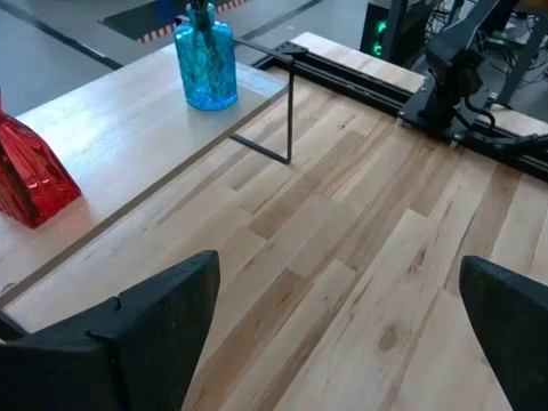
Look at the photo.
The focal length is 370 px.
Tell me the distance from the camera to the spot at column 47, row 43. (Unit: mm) Roughly 2609 millimeters
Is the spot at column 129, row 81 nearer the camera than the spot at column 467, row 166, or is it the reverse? The spot at column 129, row 81
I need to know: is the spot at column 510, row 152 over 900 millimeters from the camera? No
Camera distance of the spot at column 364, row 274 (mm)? Roughly 474 millimeters
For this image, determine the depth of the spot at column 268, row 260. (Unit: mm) Roughly 489 millimeters
